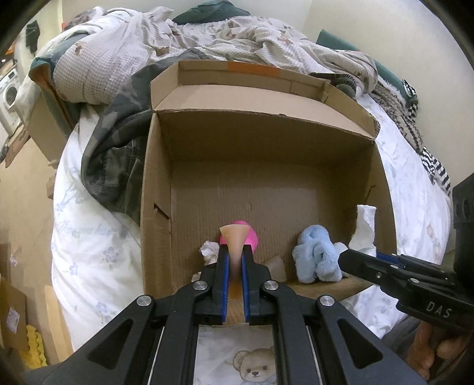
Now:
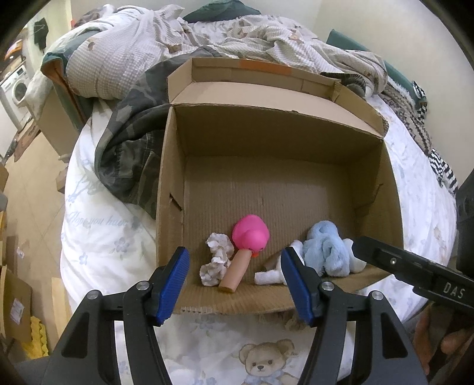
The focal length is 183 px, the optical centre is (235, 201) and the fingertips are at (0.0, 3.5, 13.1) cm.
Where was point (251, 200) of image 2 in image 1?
[240, 205]
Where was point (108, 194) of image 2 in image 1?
[96, 203]
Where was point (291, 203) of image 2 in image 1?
[280, 208]
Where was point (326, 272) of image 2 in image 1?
[318, 277]
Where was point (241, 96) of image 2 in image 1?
[227, 100]
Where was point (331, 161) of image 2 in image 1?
[320, 164]
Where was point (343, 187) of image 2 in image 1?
[334, 190]
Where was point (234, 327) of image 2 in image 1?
[226, 335]
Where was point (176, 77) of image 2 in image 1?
[160, 82]
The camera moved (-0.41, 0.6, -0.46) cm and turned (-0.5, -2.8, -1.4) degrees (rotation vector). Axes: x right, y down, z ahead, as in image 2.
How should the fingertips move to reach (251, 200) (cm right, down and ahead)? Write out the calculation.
In image 1: (240, 205)
Lens distortion: small
Without the rotation = (240, 205) rotated by (0.5, 2.8, 1.4) degrees = (249, 204)
Parallax in y = 204 − 200 = 4 px, too small to triangulate
Depth ≈ 24.6 cm
Right of the camera ≈ 2.3 cm
Down from the camera ≈ -0.2 cm
Offset = (right, down, depth) − fingertips = (2.3, -0.2, 24.6) − (0.0, 3.5, 13.1) = (2.3, -3.7, 11.5) cm
Between the fingers? no
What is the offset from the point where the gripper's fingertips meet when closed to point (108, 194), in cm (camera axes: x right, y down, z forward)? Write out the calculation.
In image 1: (96, 203)
Lens distortion: too large to triangulate
Depth ≈ 23.2 cm
Right of the camera ≈ -19.5 cm
Down from the camera ≈ -1.1 cm
Offset = (right, down, depth) − fingertips = (-19.5, -1.1, 23.2) − (0.0, 3.5, 13.1) = (-19.5, -4.6, 10.1) cm
Between the fingers? no
